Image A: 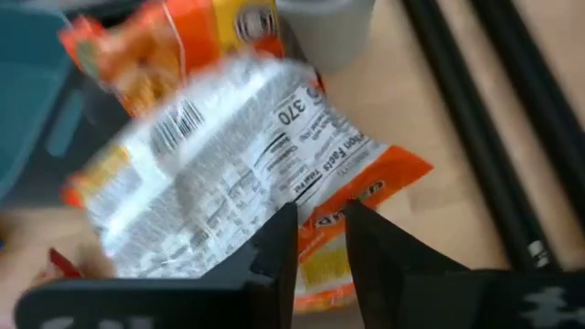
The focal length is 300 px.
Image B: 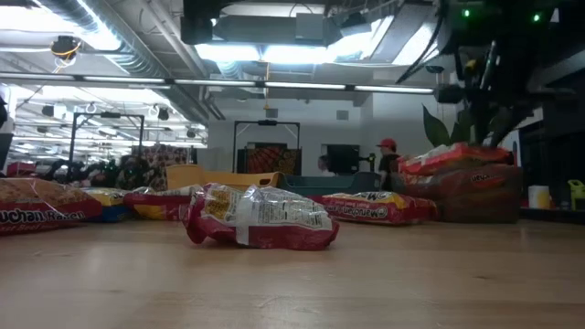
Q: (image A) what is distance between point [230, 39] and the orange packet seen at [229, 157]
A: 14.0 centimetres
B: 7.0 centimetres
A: B
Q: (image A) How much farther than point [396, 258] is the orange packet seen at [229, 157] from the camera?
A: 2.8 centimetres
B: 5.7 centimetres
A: B
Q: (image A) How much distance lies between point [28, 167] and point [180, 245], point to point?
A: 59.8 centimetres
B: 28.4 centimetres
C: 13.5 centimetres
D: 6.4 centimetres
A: C
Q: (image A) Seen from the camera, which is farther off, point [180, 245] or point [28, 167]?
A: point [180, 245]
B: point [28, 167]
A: B
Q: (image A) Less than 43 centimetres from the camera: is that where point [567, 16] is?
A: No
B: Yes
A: B
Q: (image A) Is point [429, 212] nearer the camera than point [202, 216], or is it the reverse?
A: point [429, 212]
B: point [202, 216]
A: B
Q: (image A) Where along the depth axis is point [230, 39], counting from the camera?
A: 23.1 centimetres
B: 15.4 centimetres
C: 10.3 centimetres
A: B
